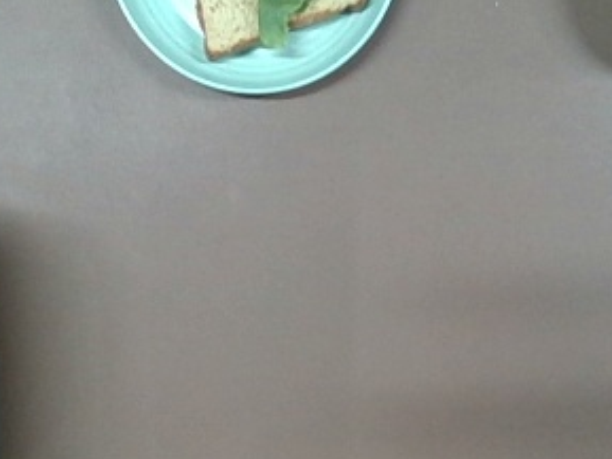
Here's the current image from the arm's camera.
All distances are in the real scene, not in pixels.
### Compute the norm of the vector from the point at (181, 7) to the point at (170, 282).
around 7.6 inches

### Estimate the distance from the camera to the point at (170, 282).
around 24.2 inches

### Tell me the distance from the camera to the point at (598, 7).
around 23.6 inches

### Report the depth value at the point at (92, 216).
around 24.1 inches

